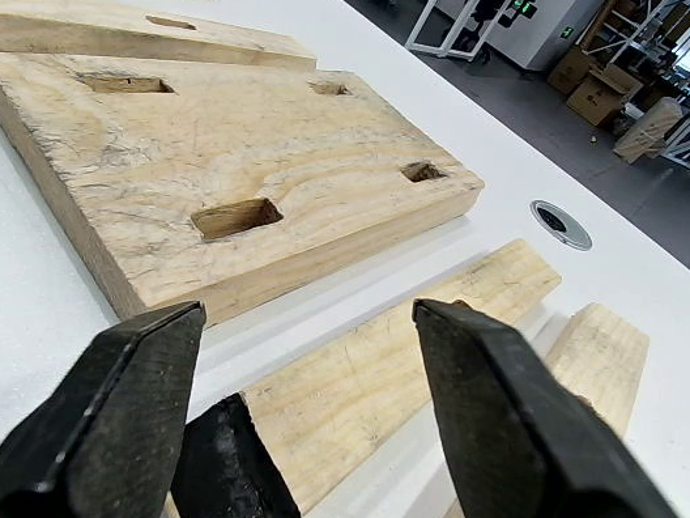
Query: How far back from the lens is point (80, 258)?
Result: I'd say 138 millimeters.
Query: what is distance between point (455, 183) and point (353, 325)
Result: About 129 millimeters apart.
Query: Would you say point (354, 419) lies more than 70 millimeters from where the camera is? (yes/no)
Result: Yes.
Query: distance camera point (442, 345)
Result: Depth: 86 millimeters.
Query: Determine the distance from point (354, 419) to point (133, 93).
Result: It comes to 167 millimeters.
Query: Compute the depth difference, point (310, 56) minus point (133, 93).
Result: Roughly 135 millimeters.
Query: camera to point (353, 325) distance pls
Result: 176 millimeters.
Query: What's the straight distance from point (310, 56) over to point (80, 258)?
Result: roughly 241 millimeters
